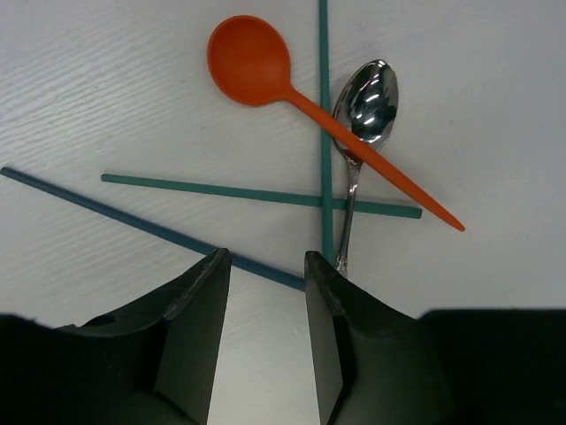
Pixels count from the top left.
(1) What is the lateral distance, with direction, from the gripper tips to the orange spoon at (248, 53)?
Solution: left: 1 centimetre
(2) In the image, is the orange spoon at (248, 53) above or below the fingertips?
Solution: above
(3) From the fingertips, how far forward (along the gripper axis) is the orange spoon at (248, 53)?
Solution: approximately 9 centimetres
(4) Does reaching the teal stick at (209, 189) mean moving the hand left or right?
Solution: left
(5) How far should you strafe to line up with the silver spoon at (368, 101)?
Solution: right: 5 centimetres
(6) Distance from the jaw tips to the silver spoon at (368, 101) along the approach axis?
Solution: approximately 8 centimetres
